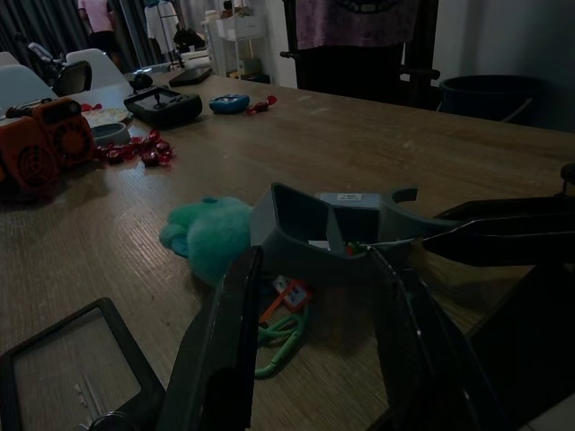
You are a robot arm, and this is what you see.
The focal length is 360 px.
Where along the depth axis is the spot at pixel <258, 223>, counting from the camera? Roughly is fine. ~8 inches.
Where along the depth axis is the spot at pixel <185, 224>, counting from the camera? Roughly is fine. ~10 inches.
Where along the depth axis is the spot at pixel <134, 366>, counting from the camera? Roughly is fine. ~8 inches.
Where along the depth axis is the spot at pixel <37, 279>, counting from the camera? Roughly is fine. ~11 inches.
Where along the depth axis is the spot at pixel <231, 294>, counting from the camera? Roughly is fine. ~3 inches.
